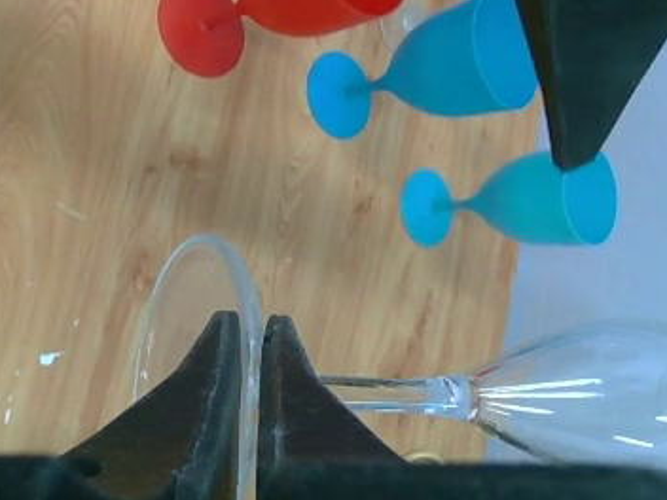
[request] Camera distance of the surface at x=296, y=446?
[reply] 8 cm
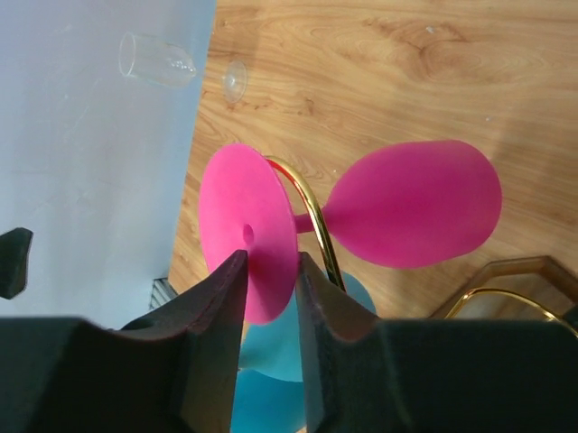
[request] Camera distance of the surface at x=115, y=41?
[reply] 60 cm
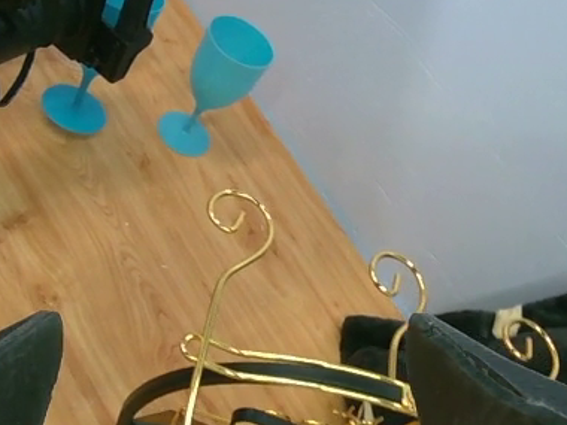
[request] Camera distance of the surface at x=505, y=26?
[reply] 65 cm
